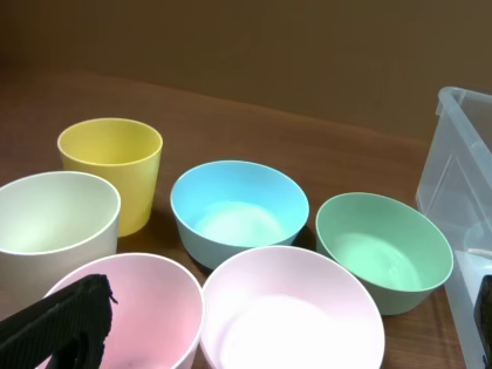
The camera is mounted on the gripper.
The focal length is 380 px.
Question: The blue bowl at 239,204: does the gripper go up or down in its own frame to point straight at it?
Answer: down

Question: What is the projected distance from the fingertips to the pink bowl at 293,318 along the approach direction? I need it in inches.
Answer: 5.1

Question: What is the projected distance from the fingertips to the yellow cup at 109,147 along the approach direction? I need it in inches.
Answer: 9.2

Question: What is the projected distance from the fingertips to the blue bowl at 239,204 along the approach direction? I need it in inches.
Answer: 10.1

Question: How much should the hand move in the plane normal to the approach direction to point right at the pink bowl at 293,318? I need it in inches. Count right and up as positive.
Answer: -0.1, -6.2

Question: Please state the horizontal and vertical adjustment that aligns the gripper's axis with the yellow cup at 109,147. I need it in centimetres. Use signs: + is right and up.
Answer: -16.5, -6.6

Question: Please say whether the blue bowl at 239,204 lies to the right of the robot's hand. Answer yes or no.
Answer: no

